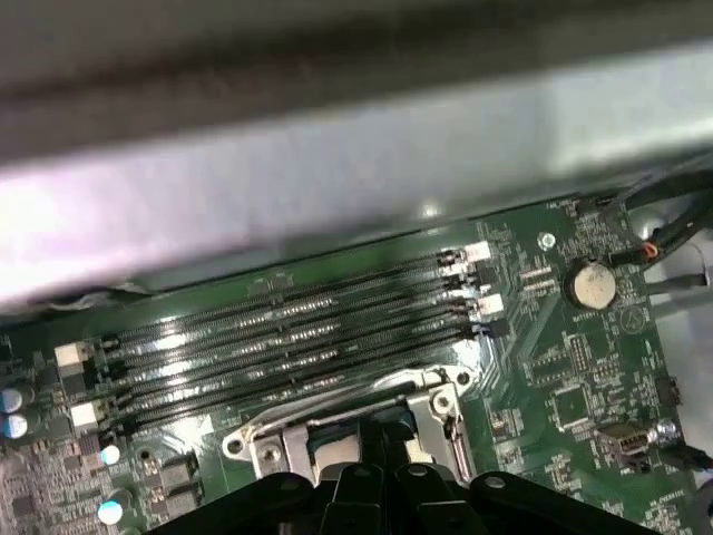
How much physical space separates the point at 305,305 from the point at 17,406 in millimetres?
104

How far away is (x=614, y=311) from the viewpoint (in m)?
0.195

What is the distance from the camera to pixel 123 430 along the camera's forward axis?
15.2 cm

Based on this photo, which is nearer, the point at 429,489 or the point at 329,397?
the point at 429,489

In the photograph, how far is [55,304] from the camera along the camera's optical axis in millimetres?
136

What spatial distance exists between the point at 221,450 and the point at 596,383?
16.0 cm

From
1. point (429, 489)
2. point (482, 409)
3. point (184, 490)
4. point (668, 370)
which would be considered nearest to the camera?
point (429, 489)

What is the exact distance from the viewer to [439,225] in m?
0.182

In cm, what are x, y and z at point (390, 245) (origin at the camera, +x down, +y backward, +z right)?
(-1.1, -17.9, 1.5)

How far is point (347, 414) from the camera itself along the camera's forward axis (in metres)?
0.168

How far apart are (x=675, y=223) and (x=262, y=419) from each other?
0.212m

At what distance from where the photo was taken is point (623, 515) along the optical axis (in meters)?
0.192

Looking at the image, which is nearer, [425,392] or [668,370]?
[425,392]

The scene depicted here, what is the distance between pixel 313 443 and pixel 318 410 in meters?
0.012

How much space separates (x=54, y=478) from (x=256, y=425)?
0.241 feet

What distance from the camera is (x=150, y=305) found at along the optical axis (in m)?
0.164

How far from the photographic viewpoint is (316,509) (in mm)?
105

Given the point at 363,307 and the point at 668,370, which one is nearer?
the point at 363,307

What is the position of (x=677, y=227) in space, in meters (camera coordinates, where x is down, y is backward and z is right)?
(-0.021, -0.211, 0.156)

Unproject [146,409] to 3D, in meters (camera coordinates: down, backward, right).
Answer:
(0.050, -0.161, -0.076)

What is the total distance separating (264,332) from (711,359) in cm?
21.8

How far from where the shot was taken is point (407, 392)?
17.5 cm

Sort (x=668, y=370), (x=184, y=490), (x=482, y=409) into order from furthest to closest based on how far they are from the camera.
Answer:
(x=668, y=370), (x=482, y=409), (x=184, y=490)
